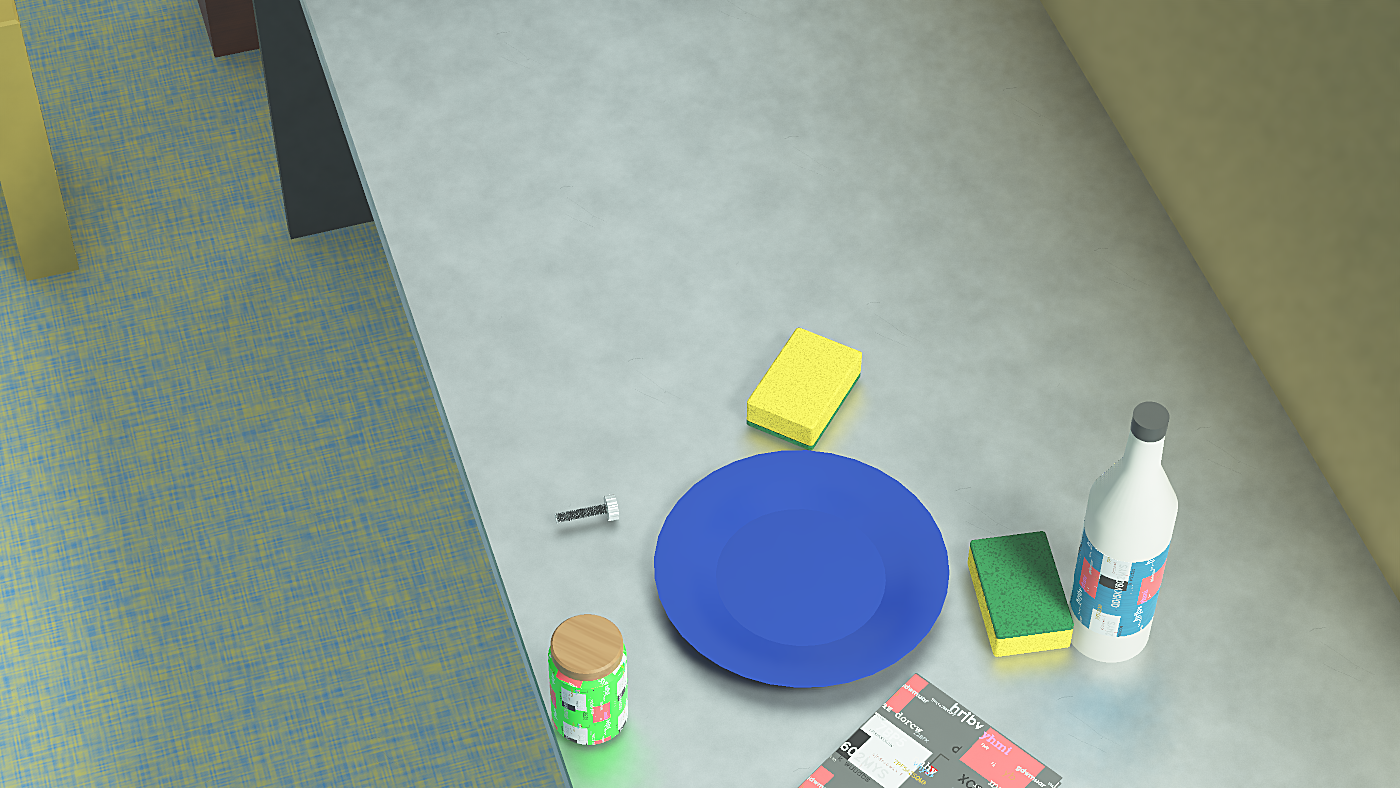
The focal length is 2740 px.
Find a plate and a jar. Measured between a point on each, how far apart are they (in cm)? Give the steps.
Plate: pixel (801, 568), depth ~ 252.0 cm
Jar: pixel (588, 679), depth ~ 232.0 cm
Gap across the image ~ 20.5 cm
Depth gap = 252.0 - 232.0 = 20.0 cm
Distance = sqrt(gap across the image**2 + depth gap**2) = sqrt(20.5**2 + 20.0**2) = 28.6 cm
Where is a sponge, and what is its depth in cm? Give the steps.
Pixel: (1020, 594)
Edge pixels: (1004, 536), (1036, 651)
Apparent size = sqrt((1036 - 1004)**2 + (651 - 536)**2) = 119 px
Actual size ~ 11.4 cm
Depth = focal length * actual size / apparent size = 2740 * 11.4 / 119 = 262.5 cm
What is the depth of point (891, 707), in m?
2.415
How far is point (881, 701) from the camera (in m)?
2.431
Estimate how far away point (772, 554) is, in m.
2.530
